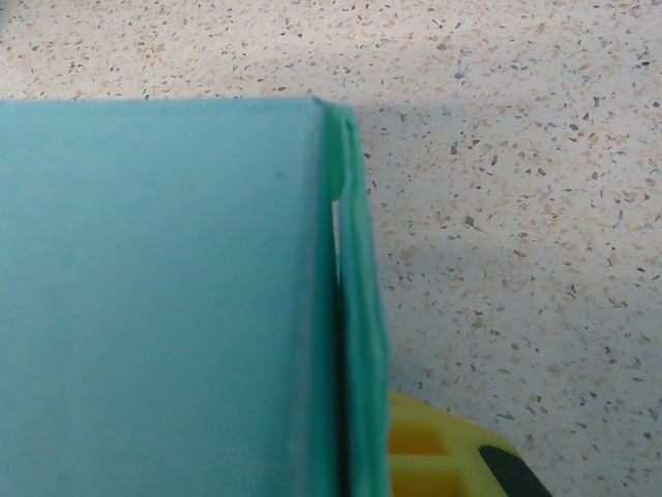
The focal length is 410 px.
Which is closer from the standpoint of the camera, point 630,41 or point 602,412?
point 602,412

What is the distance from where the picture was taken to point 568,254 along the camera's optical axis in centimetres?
14.4

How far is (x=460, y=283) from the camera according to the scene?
0.14 metres

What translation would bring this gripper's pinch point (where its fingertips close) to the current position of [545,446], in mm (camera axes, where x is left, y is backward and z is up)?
(-65, -33, -26)

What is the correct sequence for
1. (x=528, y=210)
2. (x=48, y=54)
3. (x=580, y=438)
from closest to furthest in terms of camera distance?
1. (x=580, y=438)
2. (x=528, y=210)
3. (x=48, y=54)

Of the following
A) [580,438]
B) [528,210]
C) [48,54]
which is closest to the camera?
[580,438]

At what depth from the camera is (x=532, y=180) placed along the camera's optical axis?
0.506 ft

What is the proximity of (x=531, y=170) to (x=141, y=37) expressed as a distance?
0.20 metres

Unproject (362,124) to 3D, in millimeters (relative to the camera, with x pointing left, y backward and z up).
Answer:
(-13, -170, 54)

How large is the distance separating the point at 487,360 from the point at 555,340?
0.02 m

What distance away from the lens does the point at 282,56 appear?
188mm

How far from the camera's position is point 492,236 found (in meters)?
0.15

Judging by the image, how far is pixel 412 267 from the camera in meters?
0.15

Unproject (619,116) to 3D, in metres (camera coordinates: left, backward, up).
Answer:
(-0.113, -0.159, 0.054)

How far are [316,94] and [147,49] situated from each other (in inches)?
3.65

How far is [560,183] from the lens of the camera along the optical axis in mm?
153

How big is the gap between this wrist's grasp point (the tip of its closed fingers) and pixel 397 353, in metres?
0.05

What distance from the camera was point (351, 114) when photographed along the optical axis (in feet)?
0.56

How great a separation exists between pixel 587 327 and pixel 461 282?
0.04m

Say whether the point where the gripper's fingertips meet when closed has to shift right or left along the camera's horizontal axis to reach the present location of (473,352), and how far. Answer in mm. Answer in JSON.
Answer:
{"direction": "right", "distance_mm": 46}

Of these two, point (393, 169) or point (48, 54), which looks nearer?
point (393, 169)

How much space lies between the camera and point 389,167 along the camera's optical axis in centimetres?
16.3

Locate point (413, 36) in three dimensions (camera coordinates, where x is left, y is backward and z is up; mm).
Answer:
(-37, -183, 98)

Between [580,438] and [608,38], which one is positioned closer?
[580,438]

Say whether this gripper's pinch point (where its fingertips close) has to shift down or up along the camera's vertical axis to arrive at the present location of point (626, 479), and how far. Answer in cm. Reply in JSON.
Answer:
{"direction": "down", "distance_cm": 3.4}

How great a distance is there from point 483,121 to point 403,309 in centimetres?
8.5
